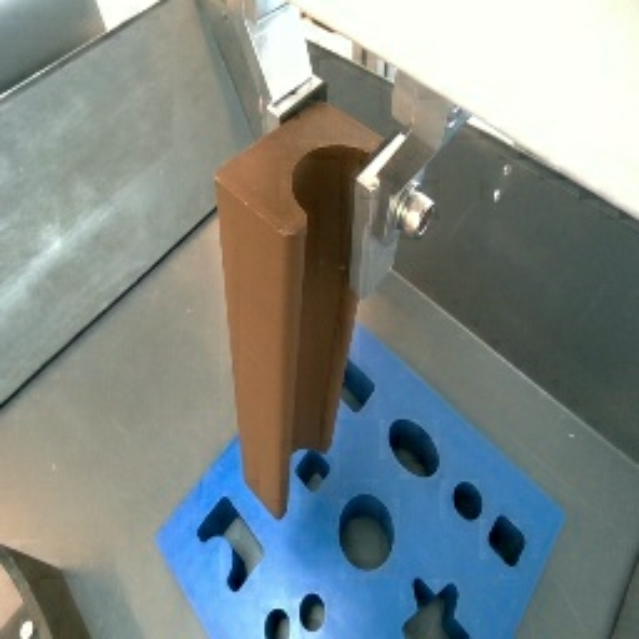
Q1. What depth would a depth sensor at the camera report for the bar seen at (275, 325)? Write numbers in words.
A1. Twelve centimetres

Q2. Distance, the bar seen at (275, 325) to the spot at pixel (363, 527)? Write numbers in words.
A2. Twenty-seven centimetres

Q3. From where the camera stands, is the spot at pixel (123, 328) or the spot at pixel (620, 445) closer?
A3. The spot at pixel (620, 445)

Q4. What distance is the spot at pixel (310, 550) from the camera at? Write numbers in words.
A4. Thirty centimetres

